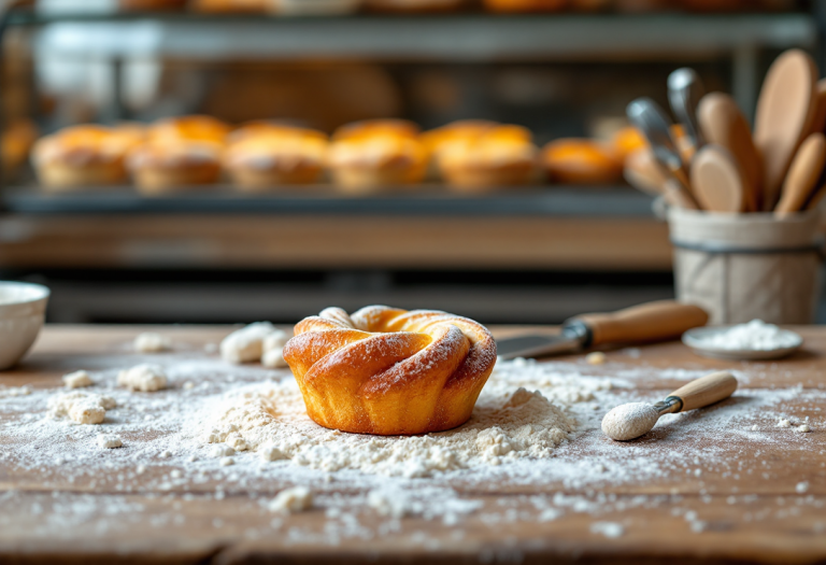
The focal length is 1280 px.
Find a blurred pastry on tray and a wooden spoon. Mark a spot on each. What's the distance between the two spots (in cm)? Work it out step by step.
Blurred pastry on tray: at (84, 156), depth ≈ 130.8 cm
Wooden spoon: at (784, 116), depth ≈ 87.7 cm
Offset across the image ≈ 58.8 cm
Depth offset = 130.8 − 87.7 = 43.1 cm
Straight-line distance = √(offset across the image² + depth offset²) = √(58.8² + 43.1²) = 72.9 cm
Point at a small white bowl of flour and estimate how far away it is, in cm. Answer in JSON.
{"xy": [743, 341], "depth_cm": 77.2}
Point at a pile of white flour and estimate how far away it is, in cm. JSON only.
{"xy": [415, 455], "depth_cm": 60.8}
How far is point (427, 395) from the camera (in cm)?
62.7
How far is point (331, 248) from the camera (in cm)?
126.8
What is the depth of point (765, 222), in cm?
83.5
